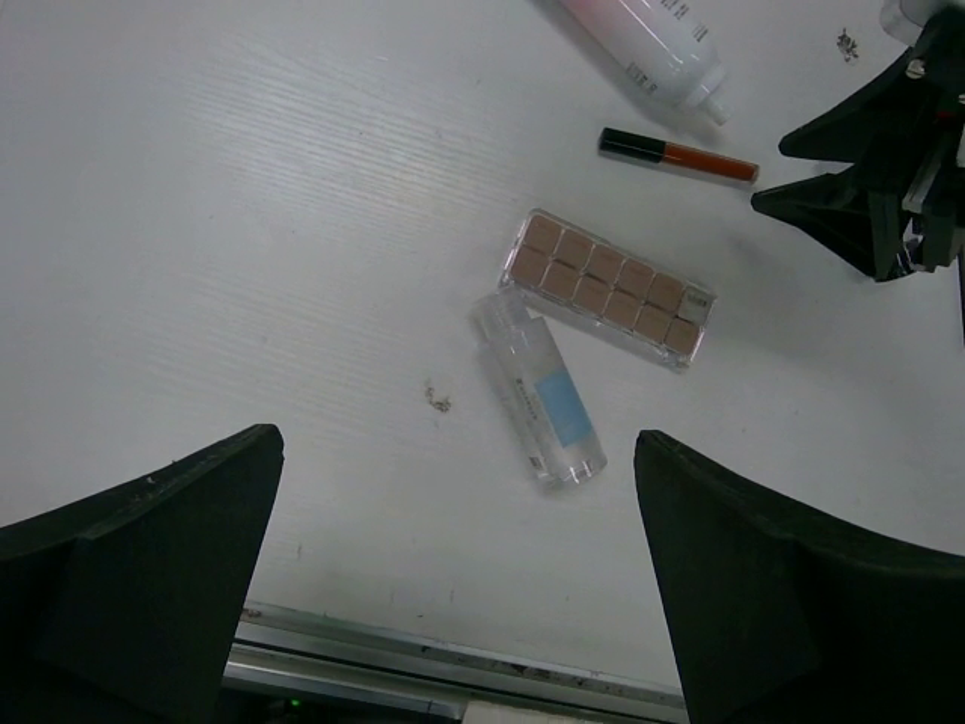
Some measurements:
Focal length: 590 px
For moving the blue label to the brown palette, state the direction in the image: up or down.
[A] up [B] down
A
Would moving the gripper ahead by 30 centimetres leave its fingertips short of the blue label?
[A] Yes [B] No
B
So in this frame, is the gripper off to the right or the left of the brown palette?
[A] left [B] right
A
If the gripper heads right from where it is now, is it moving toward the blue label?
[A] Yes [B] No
A
